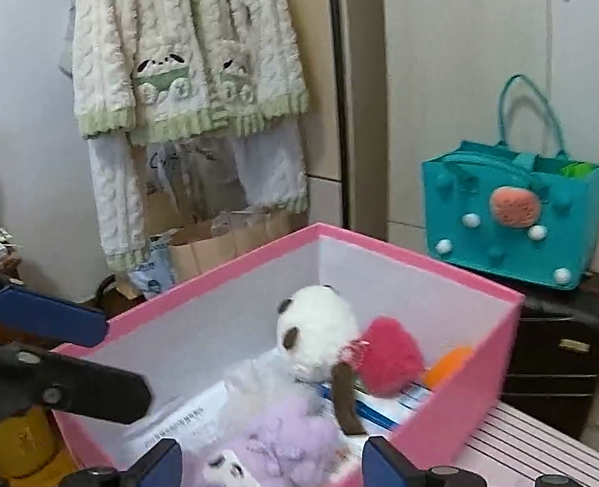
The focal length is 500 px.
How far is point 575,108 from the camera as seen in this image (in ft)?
2.770

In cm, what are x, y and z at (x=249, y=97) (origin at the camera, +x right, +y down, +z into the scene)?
(-11.8, -36.3, 120.4)

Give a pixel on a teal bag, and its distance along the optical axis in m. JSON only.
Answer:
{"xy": [514, 214], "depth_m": 0.779}

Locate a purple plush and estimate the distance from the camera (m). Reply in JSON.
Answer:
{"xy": [258, 470], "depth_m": 0.286}

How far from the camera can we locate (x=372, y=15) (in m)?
1.209

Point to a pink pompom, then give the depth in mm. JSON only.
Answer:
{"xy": [389, 352], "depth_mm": 386}

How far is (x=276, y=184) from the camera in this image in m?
1.388

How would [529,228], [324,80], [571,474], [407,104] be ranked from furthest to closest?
[324,80] → [407,104] → [529,228] → [571,474]

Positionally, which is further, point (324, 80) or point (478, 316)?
point (324, 80)

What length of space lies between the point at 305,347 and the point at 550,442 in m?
0.221

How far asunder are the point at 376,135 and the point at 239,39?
16.60 inches

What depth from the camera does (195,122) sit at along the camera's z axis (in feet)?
3.578

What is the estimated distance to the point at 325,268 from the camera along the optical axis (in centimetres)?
48.9

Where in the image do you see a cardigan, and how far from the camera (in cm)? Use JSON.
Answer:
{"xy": [183, 18], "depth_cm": 102.1}

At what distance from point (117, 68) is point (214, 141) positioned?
0.554 metres

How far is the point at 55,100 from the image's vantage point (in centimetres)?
144.9

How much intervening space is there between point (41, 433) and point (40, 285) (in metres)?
0.618

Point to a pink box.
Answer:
(500,355)

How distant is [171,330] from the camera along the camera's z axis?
0.372 meters

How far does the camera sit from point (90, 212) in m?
1.646

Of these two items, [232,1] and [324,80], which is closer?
[232,1]

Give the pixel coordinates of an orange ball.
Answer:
[453,362]

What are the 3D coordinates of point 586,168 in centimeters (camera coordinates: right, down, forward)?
(52.2, -15.7, 81.1)
